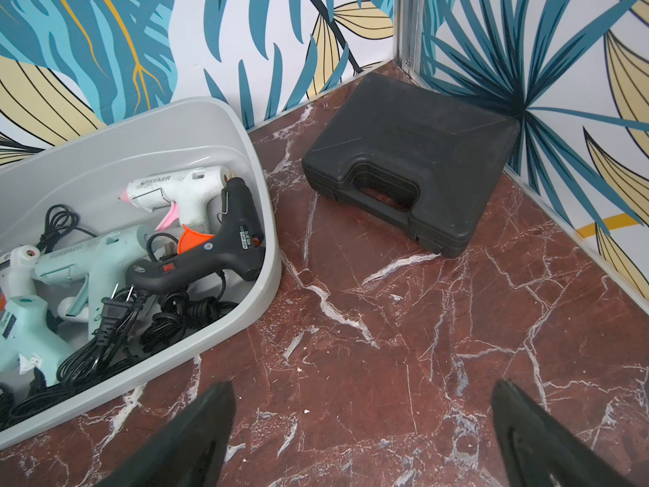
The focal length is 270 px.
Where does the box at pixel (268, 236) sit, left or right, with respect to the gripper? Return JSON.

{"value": "left"}

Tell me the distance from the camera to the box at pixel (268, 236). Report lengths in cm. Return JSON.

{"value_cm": 28.4}

